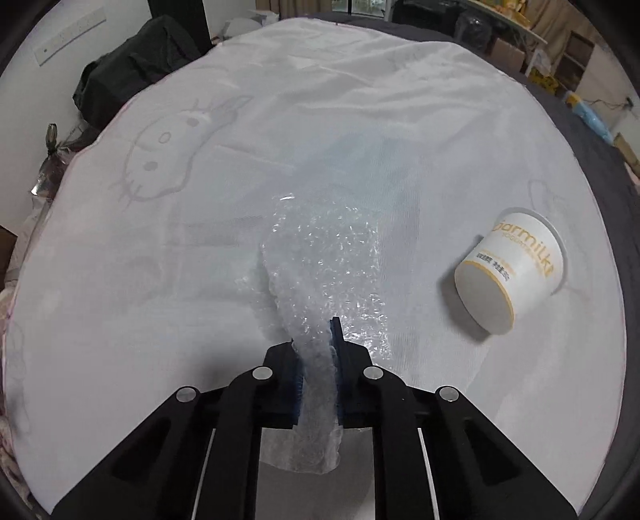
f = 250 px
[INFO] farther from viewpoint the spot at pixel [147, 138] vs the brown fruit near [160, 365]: No brown fruit visible.
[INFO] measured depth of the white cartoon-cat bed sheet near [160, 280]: 151 mm.
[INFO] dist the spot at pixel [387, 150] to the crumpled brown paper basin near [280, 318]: Crumpled brown paper basin not visible.
